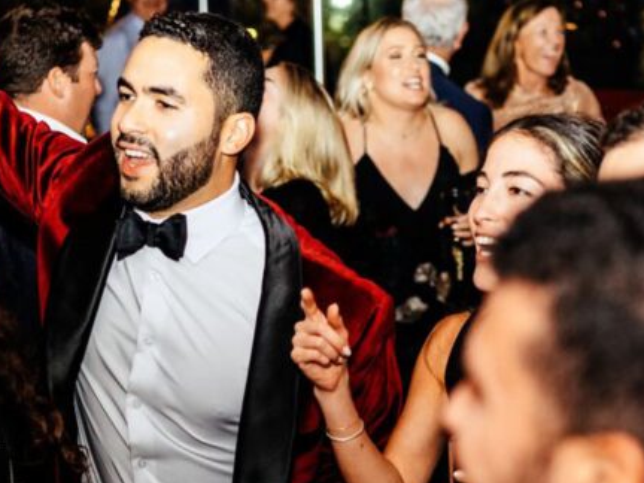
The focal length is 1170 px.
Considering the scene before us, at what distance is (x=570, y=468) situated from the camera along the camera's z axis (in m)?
0.88

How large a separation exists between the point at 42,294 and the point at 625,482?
5.77ft

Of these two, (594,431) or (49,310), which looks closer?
(594,431)

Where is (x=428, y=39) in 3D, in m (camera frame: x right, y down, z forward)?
(0.47, -0.90, 5.27)

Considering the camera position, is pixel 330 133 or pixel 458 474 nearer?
pixel 458 474

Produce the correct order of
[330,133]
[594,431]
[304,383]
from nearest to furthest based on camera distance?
[594,431]
[304,383]
[330,133]

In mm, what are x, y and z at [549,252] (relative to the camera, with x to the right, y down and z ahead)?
(176, 9, 908)

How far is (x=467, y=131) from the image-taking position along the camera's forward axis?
14.8 ft

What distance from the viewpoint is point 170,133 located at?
7.42 ft

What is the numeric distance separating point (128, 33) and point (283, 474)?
4.52m

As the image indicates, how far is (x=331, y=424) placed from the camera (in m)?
1.93

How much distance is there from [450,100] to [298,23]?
2.24 metres

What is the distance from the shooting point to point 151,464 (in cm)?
224

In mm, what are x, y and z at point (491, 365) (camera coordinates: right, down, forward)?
(134, 99, 925)

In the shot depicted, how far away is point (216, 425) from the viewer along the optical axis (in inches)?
88.3

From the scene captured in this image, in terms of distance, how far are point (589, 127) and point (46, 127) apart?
4.20 feet

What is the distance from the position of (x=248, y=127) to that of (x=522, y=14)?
3181 mm

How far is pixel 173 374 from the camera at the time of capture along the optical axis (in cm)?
222

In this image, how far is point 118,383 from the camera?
2260 millimetres

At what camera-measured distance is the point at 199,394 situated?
2224 mm

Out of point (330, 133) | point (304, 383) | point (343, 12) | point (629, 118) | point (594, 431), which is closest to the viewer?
point (594, 431)

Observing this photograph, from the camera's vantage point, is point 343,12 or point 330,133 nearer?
point 330,133

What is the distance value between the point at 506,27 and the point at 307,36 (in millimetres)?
1780
